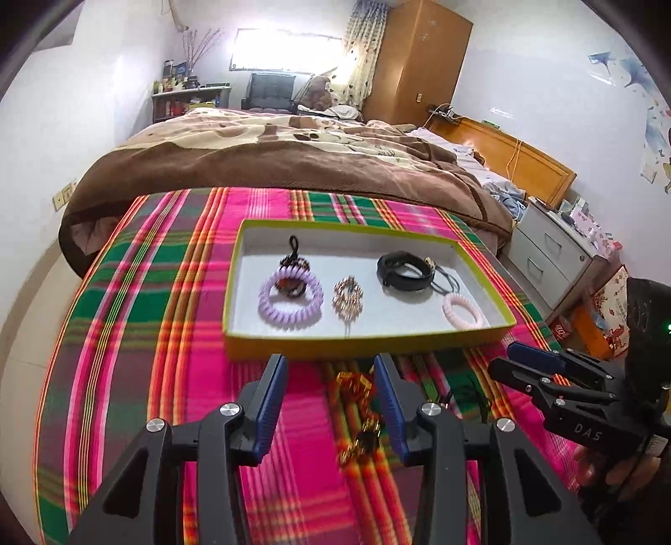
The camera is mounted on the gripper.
Input: Depth comparison between the plaid cloth at (x=141, y=351) and the tray at (x=399, y=322): which is farther?
Output: tray
Input: Width of the lilac coil at (x=278, y=317) greater than 37 mm?
Output: Yes.
Input: Looking at this photo, what's the depth of the lilac coil at (x=278, y=317)? Report lengths in mm. A rough figure will do.
Output: 205
Input: how far is the plaid cloth at (x=141, y=351) from the tray at (x=399, y=322) in real life
Report lengths in mm. A rough figure will do.
Output: 227
